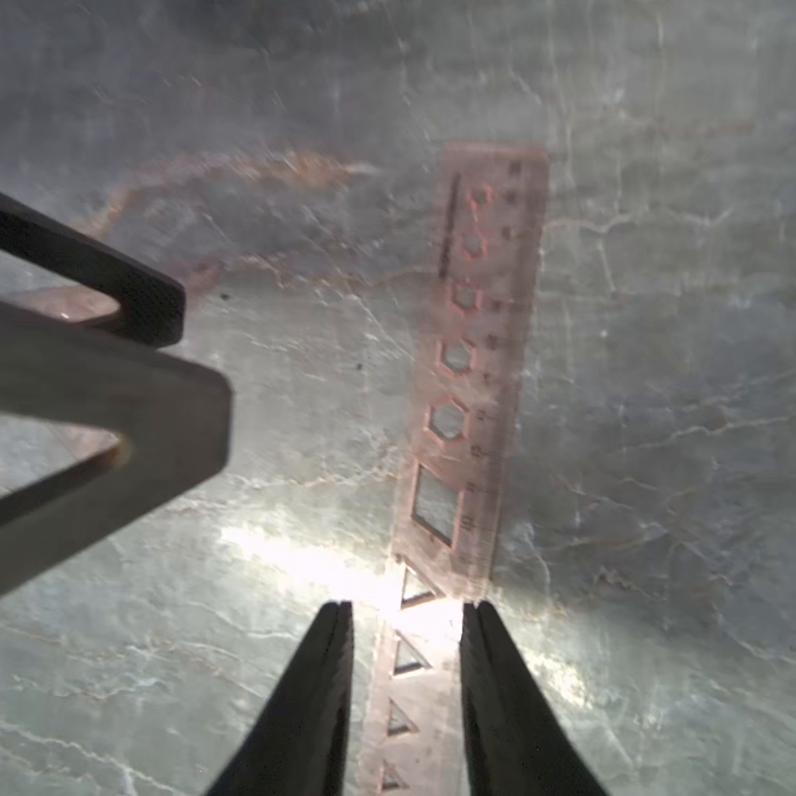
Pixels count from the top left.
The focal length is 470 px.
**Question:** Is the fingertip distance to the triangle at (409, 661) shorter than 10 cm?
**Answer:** Yes.

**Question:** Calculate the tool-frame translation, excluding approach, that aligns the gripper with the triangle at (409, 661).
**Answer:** 0.2 cm to the right, 5.1 cm down.

